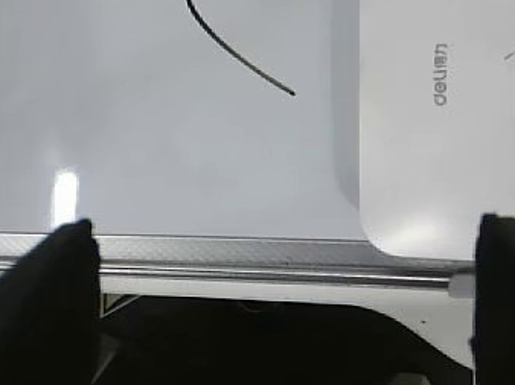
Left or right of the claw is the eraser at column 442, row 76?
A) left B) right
B
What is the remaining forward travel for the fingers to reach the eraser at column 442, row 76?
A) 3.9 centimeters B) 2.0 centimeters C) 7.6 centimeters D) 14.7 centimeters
D
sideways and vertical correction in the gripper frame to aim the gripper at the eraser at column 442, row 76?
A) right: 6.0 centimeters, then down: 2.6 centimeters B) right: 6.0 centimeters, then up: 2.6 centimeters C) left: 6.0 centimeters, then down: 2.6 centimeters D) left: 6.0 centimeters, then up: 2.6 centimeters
A
